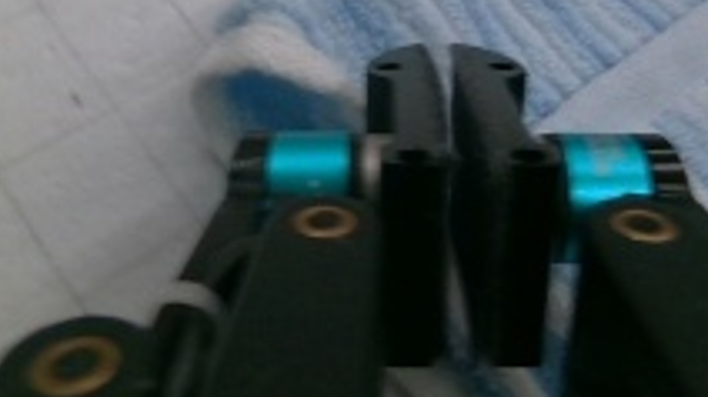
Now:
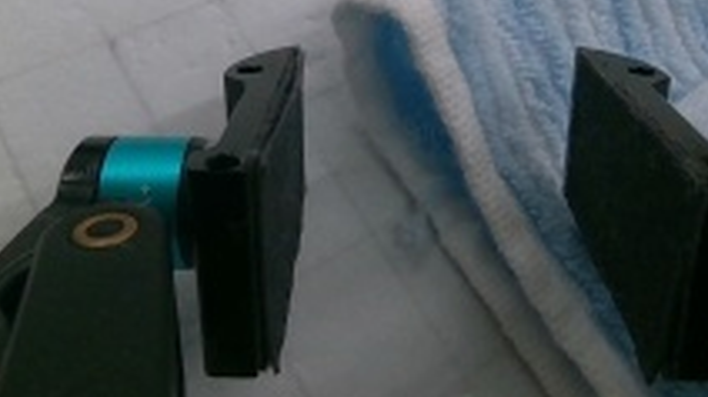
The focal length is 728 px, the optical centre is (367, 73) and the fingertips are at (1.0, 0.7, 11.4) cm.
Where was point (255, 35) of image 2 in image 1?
[77, 39]
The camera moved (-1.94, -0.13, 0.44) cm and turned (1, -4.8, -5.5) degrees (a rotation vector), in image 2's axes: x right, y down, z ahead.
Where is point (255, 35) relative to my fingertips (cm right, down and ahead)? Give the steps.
Same point in image 1: (77, 39)
Lens distortion: small
Corrected for the turn = (77, 39) rotated by (-1, 4.8, 5.5) degrees = (149, 29)
Disparity in x = 149 - 255 = -106 px
Pixels from centre = 149 - 367 = -218 px
Depth = (focal length × move right - pixels from centre × move ahead) / disparity = (728 × (-1.94) - (-218) × 0.44) / (-106) = (-1412.32 - (-95.92)) / (-106) = -1316.4 / (-106) = 12.4 cm
Right of the camera = (x - centre x) × depth / focal length = (255 - 367) × 12.4 / 728 = -1.9 cm
Down from the camera = (y - centre y) × depth / focal length = (35 - 73) × 12.4 / 728 = -0.6 cm
From the fingertips = (right, down, depth) - fingertips = (-1.9, -0.6, 12.4) - (1.0, 0.7, 11.4) = (-2.9, -1.3, 1.0) cm
Between the fingers? maybe
